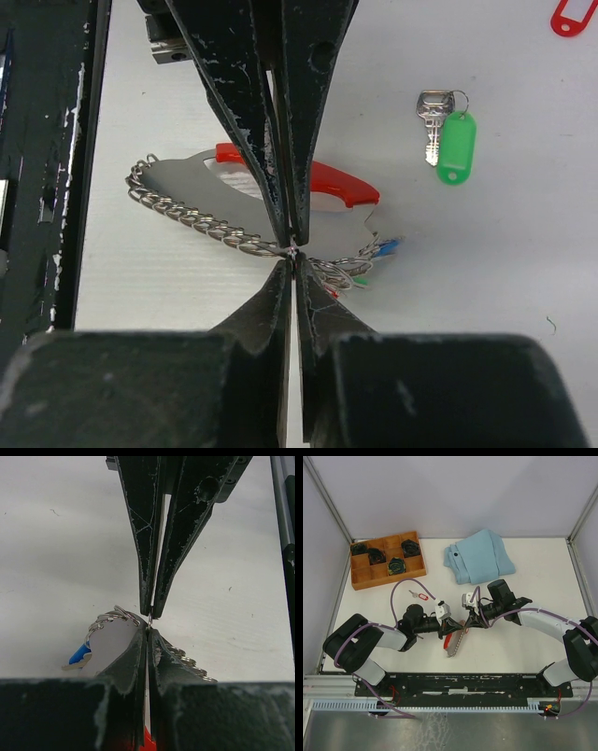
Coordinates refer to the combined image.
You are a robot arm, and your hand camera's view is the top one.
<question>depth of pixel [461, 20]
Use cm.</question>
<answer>Roughly 25 cm from the viewpoint.</answer>
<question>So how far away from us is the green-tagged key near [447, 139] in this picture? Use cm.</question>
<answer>I'd estimate 24 cm.</answer>
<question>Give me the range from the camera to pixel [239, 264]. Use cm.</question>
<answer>Close to 24 cm.</answer>
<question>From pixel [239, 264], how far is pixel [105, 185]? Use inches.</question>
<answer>~4 in</answer>
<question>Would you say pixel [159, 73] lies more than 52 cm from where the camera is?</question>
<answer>No.</answer>
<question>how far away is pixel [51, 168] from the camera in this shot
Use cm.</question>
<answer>Around 26 cm.</answer>
